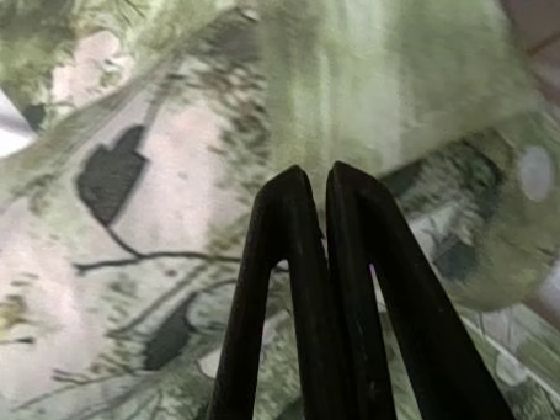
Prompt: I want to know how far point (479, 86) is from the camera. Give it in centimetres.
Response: 15.3 cm

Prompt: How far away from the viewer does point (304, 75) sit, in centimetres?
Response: 16.4 cm

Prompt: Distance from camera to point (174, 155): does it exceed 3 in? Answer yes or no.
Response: Yes

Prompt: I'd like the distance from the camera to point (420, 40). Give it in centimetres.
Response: 15.7 cm

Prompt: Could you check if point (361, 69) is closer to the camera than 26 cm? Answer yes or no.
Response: Yes

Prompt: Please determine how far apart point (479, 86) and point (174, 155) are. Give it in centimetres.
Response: 6.3 cm

